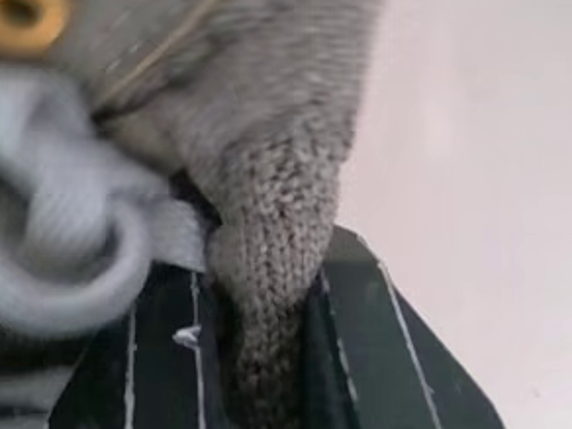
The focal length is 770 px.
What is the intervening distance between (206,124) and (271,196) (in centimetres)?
1.0

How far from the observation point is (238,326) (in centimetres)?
7.6

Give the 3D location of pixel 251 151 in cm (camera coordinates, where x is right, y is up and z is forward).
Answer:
(-0.4, 0.6, 7.8)

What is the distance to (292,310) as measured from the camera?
7.6 centimetres

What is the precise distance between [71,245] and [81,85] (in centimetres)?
1.6

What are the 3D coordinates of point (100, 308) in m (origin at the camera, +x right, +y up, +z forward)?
(-0.018, -0.009, 0.074)

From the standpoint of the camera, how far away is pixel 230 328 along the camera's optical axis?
7.6 centimetres

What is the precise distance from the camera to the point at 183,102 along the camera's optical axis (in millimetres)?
79

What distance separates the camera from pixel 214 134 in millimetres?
78

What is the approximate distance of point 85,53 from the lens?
75 millimetres

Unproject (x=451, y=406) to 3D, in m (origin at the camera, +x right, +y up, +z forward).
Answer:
(0.014, -0.016, 0.068)

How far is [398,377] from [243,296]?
0.65 inches

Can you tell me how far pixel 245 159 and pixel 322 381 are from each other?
2.3 cm

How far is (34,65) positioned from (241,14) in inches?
0.86

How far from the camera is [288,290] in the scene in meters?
0.08

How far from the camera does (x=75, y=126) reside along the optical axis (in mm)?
76

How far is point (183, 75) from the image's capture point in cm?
7.9
